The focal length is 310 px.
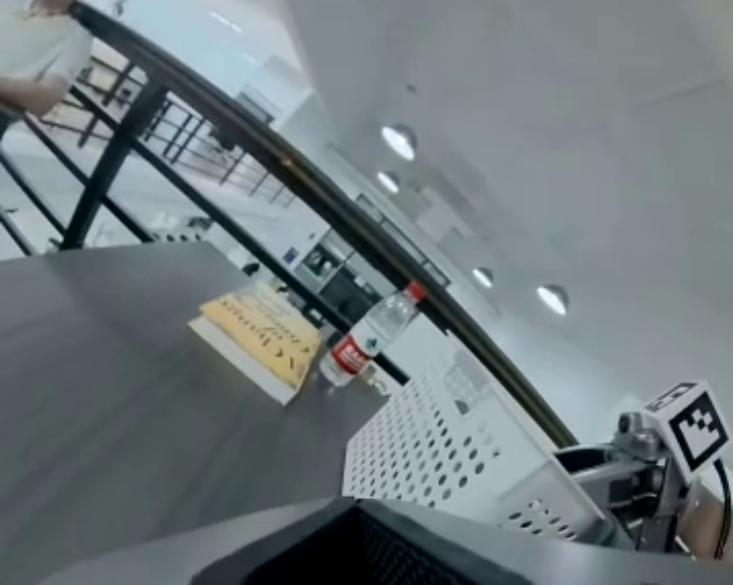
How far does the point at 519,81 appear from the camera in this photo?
3.029 meters

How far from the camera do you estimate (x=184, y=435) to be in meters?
0.225

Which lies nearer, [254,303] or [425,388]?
[425,388]

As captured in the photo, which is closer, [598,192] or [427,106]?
[598,192]

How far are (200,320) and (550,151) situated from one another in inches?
172.39

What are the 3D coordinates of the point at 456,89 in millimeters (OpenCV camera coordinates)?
(1144, -2637, 3727)

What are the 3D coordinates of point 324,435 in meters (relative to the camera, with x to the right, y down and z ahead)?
(-0.056, 0.191, 0.386)

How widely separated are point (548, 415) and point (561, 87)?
11.390 feet

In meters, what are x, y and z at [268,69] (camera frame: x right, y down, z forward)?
(-1.495, -3.629, 4.473)

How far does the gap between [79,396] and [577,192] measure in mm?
4703

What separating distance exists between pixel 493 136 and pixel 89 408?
4841mm

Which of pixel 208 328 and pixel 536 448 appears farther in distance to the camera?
pixel 208 328

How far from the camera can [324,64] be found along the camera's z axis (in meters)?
3.766

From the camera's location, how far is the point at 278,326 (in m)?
0.479

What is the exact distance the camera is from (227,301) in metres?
0.418

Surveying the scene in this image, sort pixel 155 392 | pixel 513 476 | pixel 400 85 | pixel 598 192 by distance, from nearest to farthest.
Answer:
pixel 513 476 < pixel 155 392 < pixel 598 192 < pixel 400 85

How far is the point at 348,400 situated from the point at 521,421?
1.246 feet

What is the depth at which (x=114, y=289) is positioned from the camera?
0.297m

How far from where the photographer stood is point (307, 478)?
0.964 feet

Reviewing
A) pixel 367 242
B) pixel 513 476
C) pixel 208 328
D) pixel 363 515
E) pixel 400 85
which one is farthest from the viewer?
pixel 400 85

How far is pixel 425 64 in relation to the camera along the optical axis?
3.608m

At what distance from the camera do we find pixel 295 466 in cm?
29.6

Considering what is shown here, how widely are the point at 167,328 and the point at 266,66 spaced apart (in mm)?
5729
